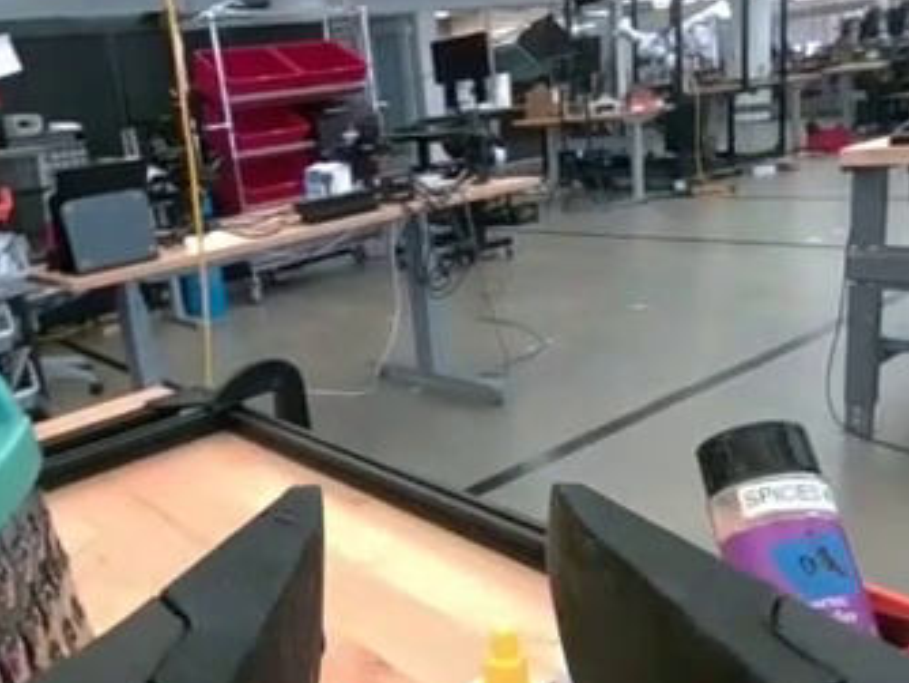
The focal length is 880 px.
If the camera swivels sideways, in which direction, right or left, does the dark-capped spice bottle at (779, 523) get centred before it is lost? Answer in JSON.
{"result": "right"}

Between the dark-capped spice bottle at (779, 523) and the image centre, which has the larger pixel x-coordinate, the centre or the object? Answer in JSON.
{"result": "the object"}

